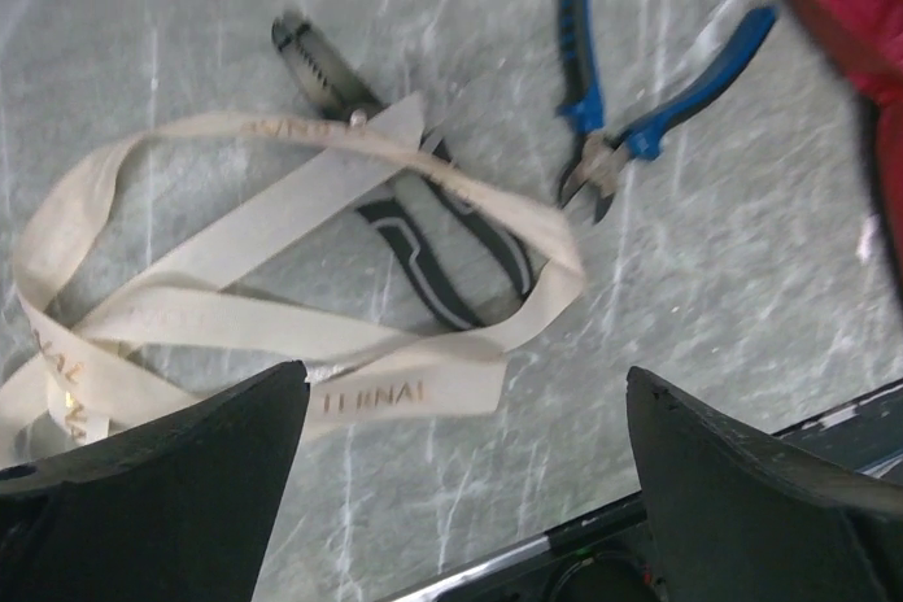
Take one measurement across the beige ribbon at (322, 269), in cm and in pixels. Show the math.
True size ≈ 24.8 cm
Opposite edges: (19, 298), (575, 245)
Apparent size = √((575 − 19)² + (298 − 245)²) = 559 px
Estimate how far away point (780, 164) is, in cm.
33.4
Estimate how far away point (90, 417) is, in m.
0.247
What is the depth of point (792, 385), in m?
0.387
